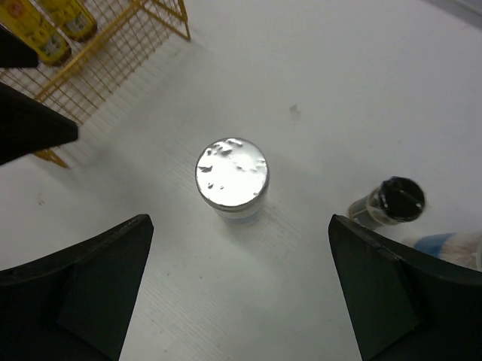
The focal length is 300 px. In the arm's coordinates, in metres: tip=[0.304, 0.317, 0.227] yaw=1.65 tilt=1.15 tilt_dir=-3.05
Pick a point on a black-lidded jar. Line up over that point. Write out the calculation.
Black-lidded jar: at (392, 201)
Spot straight below the gripper: (248, 249)
Error right in the picture ≈ 0.135 m
Error up in the picture ≈ 0.035 m
Picture right, in the arm's axes = (cos(yaw), sin(yaw)) = (cos(1.65), sin(1.65)) = (-0.079, 0.997)
Picture up, in the arm's axes = (-sin(yaw), cos(yaw)) = (-0.997, -0.079)
Move = error right × picture right + error up × picture up = 0.135 × (-0.079, 0.997) + 0.035 × (-0.997, -0.079) = (-0.046, 0.132) m
Target = tip + move = (0.304, 0.317) + (-0.046, 0.132) = (0.258, 0.449) m
Distance to move = √((-0.046)² + 0.132²) = 0.140 m
Lined up before moving (within 0.02 m)? 0.140 ≥ 0.02, so no
